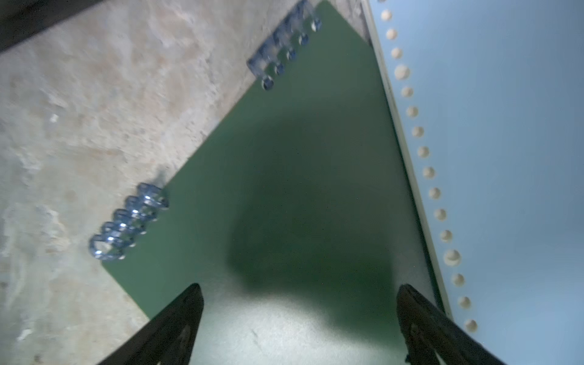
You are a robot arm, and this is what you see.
The camera is separated from the point at x=89, y=214 by 13 cm.
Seen from the camera, the point at x=193, y=34 lies at a depth of 12 cm.
The camera is separated from the point at x=107, y=52 by 13 cm.
The actual distance between the point at x=537, y=186 and the point at x=193, y=34 is close to 20 cm.
